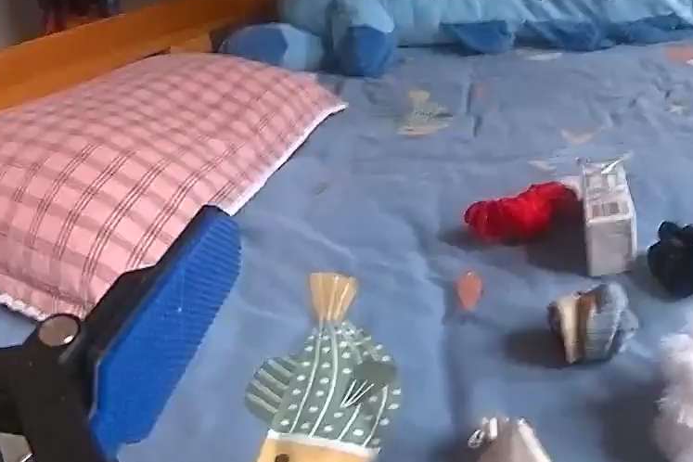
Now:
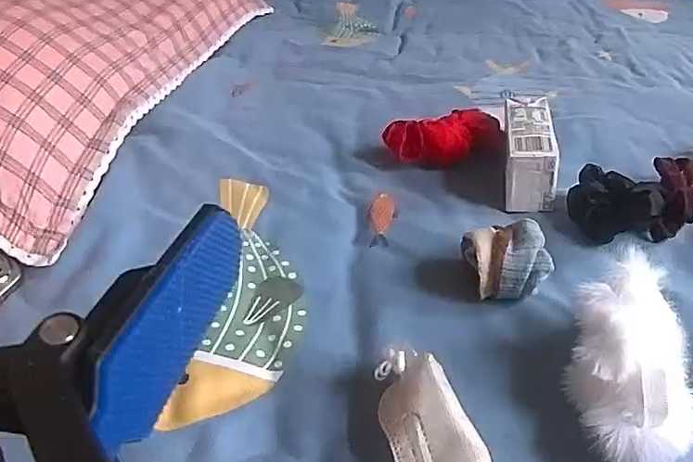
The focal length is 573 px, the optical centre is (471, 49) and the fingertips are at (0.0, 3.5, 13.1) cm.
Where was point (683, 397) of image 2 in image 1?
out of view
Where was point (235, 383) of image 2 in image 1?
out of view
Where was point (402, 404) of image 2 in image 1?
out of view
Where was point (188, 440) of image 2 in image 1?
out of view
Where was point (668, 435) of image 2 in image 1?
out of view
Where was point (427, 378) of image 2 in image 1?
[518, 442]
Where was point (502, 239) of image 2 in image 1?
[585, 304]
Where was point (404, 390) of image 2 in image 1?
[498, 454]
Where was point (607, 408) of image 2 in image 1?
out of view
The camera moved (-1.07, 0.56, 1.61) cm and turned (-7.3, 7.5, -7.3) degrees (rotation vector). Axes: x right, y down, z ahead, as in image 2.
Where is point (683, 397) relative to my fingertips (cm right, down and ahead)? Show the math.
In image 1: out of view, so can't triangulate
Depth by eye ~ 22.5 cm
Right of the camera ~ 10.2 cm
Down from the camera ~ 16.8 cm
Offset = (right, down, depth) - fingertips = (10.2, 16.8, 22.5) - (0.0, 3.5, 13.1) = (10.2, 13.3, 9.4) cm
Would closing now pinch that exact spot? no
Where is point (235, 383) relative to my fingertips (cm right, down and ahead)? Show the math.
In image 1: out of view, so can't triangulate
Depth by eye ~ 24.9 cm
Right of the camera ~ -12.7 cm
Down from the camera ~ 17.9 cm
Offset = (right, down, depth) - fingertips = (-12.7, 17.9, 24.9) - (0.0, 3.5, 13.1) = (-12.7, 14.4, 11.8) cm
Would closing now pinch that exact spot? no
